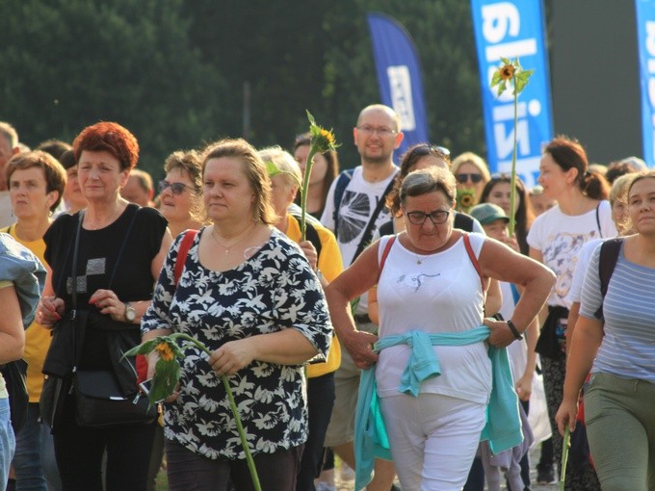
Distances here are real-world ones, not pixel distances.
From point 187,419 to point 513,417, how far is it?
247 cm

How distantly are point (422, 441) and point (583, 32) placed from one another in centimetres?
3020

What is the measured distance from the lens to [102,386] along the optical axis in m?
11.2

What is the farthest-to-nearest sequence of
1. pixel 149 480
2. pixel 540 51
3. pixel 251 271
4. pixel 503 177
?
1. pixel 540 51
2. pixel 503 177
3. pixel 149 480
4. pixel 251 271

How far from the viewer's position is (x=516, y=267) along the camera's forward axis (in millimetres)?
11499

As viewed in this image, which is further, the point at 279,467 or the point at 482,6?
the point at 482,6

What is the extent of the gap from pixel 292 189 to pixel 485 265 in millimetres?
1871

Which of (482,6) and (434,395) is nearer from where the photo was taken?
(434,395)

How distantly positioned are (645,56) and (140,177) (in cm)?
805

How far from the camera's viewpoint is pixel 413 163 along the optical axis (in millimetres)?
13812

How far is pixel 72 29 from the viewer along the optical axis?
262 ft

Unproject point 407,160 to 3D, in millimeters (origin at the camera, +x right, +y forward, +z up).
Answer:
(436, 13906, 462)

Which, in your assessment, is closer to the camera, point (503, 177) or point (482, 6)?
point (503, 177)

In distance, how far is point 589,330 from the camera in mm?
11827

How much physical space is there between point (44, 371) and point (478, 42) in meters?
19.7

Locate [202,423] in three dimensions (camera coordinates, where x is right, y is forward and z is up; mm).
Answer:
(-466, 9594, -664)

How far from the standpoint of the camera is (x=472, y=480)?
47.0 ft

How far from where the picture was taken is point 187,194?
14134 mm

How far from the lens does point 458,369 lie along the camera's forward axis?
11.3m

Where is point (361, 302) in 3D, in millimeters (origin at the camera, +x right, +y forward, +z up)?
(201, 15086, -337)

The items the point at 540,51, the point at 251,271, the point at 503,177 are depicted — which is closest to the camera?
the point at 251,271

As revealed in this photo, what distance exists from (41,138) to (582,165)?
199 feet

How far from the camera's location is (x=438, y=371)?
11124 millimetres
